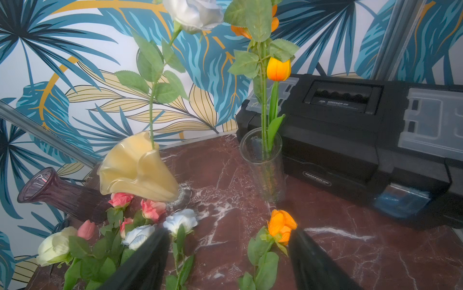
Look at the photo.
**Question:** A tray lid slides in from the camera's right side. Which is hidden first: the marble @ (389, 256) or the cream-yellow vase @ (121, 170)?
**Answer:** The marble

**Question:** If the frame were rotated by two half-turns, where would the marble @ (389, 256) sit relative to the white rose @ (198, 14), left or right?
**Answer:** Right

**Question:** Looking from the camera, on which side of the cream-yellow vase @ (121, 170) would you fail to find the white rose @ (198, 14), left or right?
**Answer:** Left

